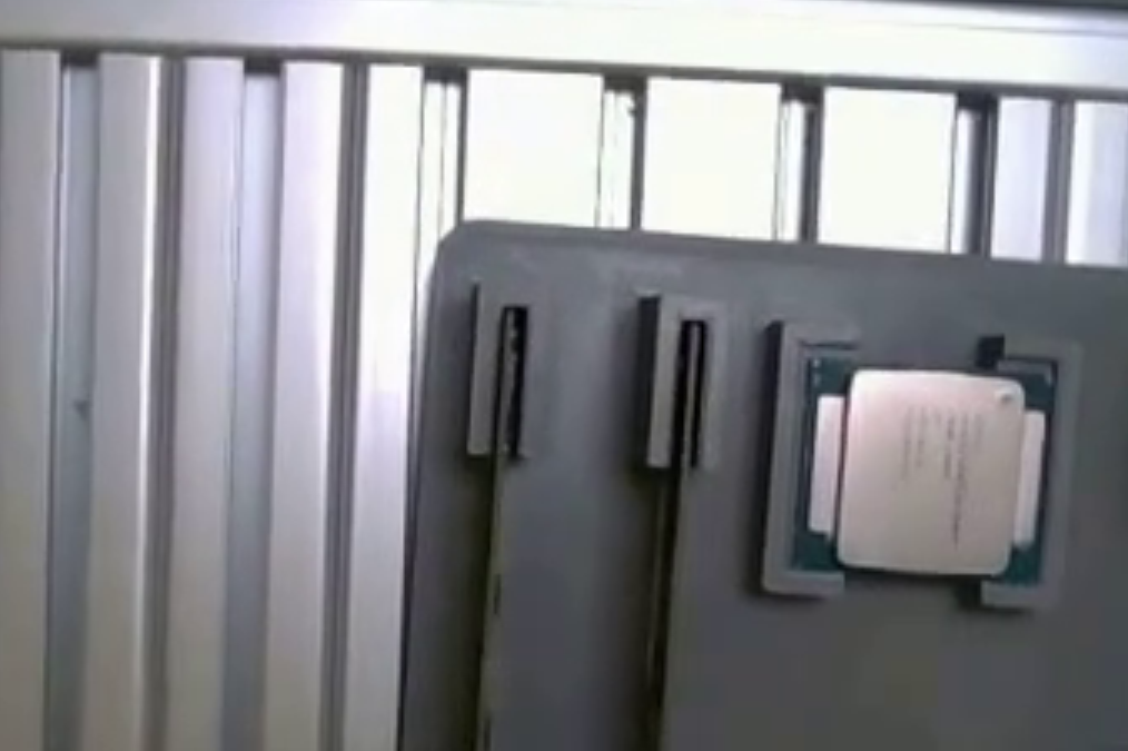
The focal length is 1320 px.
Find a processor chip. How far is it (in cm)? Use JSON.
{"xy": [936, 442], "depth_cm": 27.4}
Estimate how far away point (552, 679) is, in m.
0.29
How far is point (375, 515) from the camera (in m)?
0.29
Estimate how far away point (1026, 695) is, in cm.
29.1
